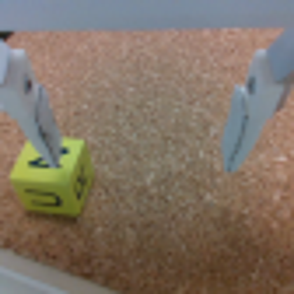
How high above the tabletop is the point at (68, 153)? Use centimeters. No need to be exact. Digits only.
3

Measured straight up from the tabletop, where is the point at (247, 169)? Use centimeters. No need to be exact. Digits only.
0

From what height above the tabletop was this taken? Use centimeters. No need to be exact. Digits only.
20

